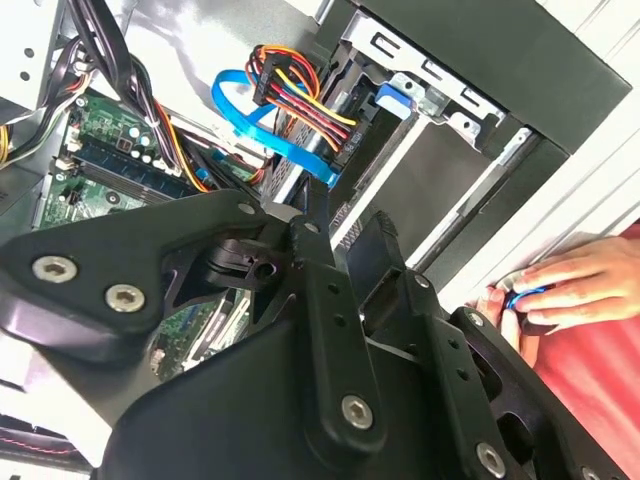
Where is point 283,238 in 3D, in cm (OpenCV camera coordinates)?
(-1.0, 0.0, 11.8)

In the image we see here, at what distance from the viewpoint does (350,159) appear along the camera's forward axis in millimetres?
204

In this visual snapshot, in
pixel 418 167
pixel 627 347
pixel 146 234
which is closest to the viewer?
pixel 146 234

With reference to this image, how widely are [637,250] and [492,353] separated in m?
0.428

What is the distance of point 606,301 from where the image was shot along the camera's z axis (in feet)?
1.326

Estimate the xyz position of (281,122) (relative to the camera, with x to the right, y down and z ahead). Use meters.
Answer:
(-0.027, -0.082, 0.284)

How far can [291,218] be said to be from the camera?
0.125 meters

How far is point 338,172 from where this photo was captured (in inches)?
7.92

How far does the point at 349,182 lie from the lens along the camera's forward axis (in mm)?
211

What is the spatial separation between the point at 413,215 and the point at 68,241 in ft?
0.754

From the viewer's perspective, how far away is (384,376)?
0.085m

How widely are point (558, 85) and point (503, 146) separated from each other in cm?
3.3

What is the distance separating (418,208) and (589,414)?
1.393 ft

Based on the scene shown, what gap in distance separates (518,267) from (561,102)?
33.6 cm

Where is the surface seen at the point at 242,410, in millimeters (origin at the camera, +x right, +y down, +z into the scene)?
(-12, 28, 64)

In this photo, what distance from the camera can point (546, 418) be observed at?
9.0cm

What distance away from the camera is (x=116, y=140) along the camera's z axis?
0.326 meters

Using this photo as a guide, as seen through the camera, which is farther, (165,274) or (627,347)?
(627,347)

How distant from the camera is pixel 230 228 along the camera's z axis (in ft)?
0.345

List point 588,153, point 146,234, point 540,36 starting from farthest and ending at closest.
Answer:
point 588,153 > point 540,36 > point 146,234

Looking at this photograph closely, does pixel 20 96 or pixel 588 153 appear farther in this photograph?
pixel 588 153

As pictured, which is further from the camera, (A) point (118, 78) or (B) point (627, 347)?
(B) point (627, 347)

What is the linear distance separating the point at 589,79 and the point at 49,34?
22.3 cm
